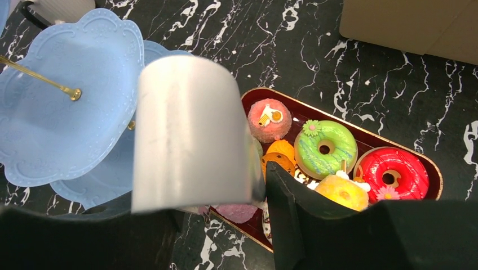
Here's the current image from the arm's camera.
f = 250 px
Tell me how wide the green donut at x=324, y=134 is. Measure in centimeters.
6.6 centimeters
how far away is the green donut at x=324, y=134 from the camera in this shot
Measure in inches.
10.7 inches
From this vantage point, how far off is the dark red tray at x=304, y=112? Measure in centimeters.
30.5 centimeters
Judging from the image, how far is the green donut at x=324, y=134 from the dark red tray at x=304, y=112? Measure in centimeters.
4.6 centimeters
